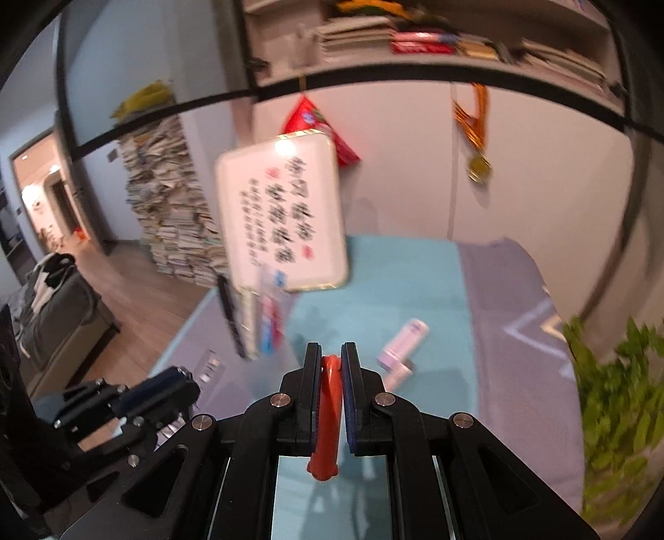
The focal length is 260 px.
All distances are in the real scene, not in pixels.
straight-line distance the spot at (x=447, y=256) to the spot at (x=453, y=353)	200 mm
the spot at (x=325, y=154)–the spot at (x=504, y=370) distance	378 mm
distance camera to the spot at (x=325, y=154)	344 mm
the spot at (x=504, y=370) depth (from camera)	239 mm
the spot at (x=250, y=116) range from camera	584 mm
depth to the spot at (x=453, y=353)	275 mm
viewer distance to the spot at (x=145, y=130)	881 mm
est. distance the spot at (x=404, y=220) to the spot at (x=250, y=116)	526 mm
